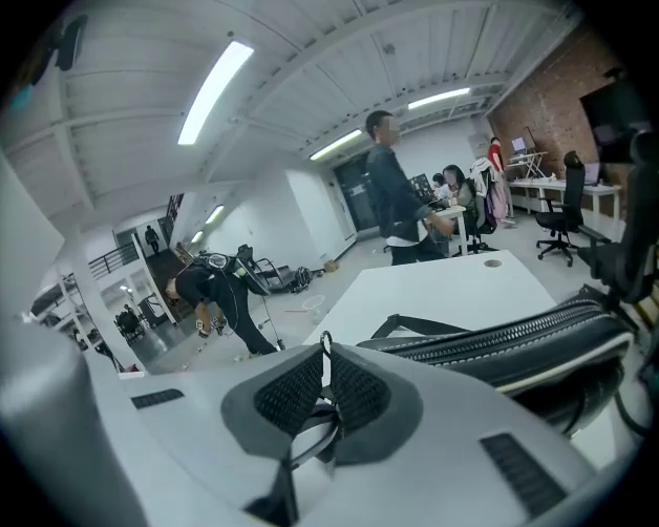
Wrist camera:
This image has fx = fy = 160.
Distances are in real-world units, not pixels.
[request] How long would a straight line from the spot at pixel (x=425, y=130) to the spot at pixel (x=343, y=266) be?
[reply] Somewhere around 4.066 meters.
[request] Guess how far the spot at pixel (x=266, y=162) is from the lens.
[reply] It's roughly 2.994 meters from the lens.
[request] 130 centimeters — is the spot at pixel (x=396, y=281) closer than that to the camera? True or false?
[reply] True.
